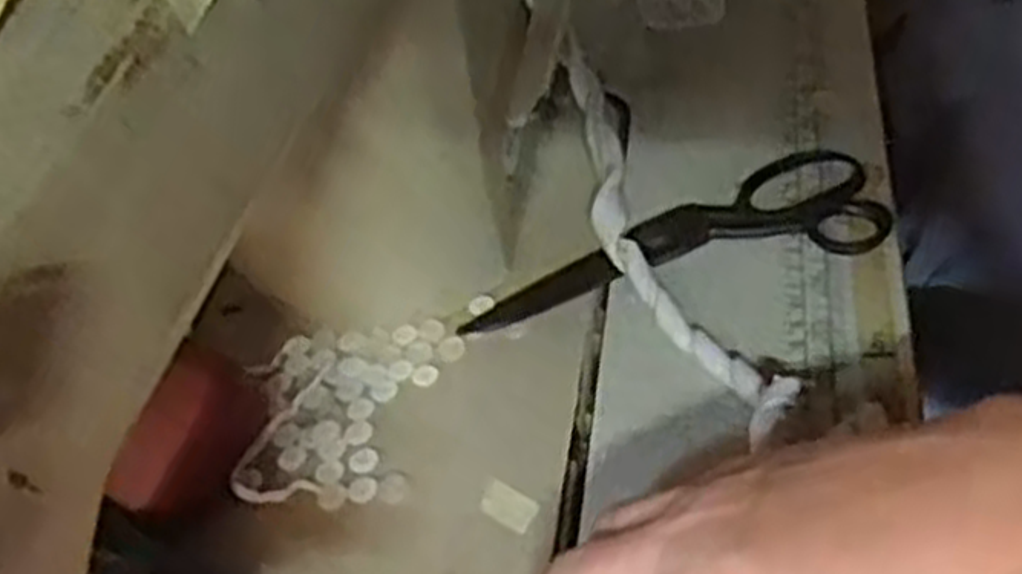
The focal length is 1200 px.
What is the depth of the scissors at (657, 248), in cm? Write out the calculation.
Opposite edges: (462, 325), (890, 232)
Real size parallel to the image plane: about 17.3 cm
Size in the image = sqrt((890 - 462)^2 + (325 - 232)^2) = 438 px
Distance = focal length * real size / size in the image = 1200 * 17.3 / 438 = 47.4 cm
